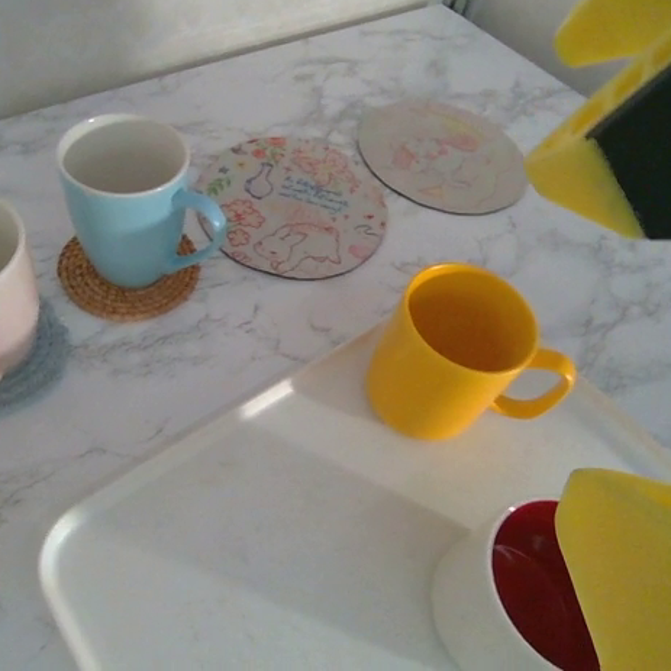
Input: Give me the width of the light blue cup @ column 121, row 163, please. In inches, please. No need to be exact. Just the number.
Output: 3
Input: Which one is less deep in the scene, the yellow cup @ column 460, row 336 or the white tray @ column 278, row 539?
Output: white tray
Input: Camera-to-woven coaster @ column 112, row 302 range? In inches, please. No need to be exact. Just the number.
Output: 17
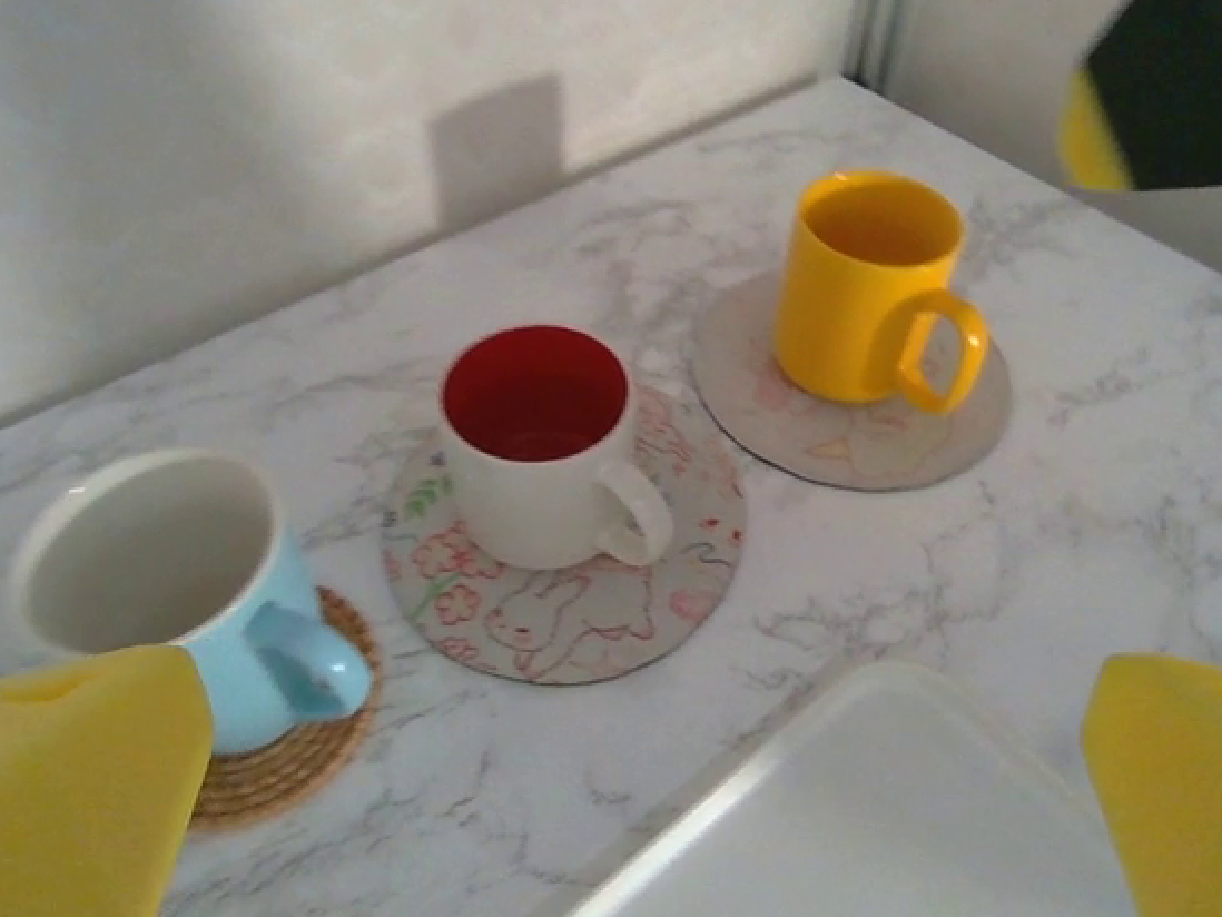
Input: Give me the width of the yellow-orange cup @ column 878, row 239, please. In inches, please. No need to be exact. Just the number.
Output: 3
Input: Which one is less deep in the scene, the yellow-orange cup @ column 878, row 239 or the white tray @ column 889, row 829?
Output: white tray
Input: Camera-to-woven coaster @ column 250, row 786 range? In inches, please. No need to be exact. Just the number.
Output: 13
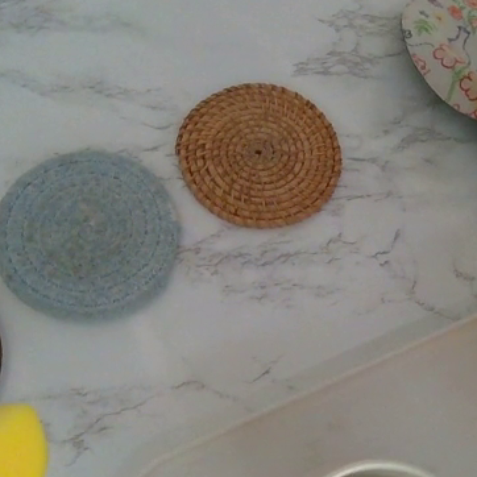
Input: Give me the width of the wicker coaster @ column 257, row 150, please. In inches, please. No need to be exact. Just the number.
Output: 4
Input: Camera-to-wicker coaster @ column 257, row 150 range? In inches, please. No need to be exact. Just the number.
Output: 13
